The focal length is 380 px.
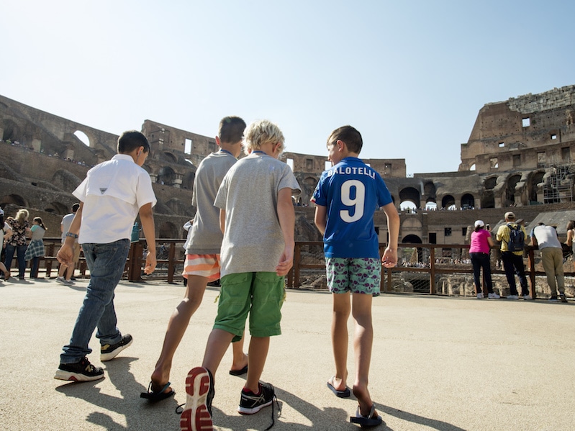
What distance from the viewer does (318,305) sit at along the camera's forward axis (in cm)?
526

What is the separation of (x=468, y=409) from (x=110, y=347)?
6.97ft

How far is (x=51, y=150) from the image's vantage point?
3213cm

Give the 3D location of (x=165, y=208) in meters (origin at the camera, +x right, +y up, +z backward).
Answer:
(-10.05, 0.60, -30.99)

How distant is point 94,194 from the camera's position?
2.38 meters

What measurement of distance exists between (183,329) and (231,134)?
1.27 metres

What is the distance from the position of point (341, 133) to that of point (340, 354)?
1.35m

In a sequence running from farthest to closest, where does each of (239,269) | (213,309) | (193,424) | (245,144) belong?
1. (213,309)
2. (245,144)
3. (239,269)
4. (193,424)

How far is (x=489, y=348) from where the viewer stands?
9.54 ft

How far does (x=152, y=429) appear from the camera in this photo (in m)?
1.52

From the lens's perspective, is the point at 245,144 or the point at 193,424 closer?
the point at 193,424

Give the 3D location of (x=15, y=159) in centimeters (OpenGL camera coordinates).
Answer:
(-1914, 395, -2637)

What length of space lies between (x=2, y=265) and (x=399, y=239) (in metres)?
32.8

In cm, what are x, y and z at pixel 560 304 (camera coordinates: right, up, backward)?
(454, -149, -626)

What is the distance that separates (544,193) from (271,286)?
127ft

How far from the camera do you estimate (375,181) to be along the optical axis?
2322 mm

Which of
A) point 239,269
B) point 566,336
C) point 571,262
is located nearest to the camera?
point 239,269

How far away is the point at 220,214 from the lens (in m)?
2.23

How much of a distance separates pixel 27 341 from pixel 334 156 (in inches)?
102

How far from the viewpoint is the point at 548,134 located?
138 ft

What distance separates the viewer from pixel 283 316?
13.8 feet
